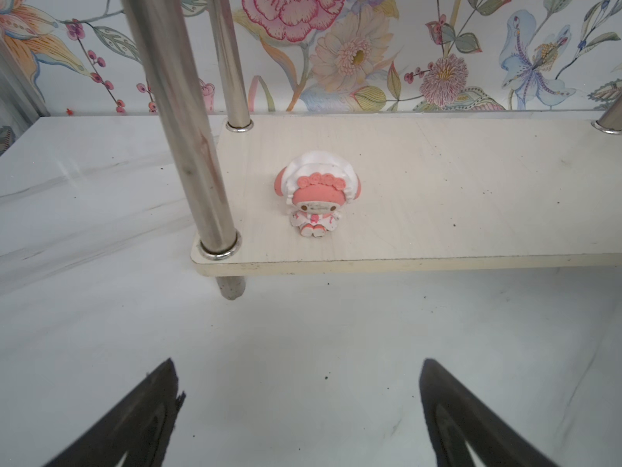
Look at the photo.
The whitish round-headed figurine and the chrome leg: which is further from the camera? The whitish round-headed figurine.
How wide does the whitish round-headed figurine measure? 0.046 m.
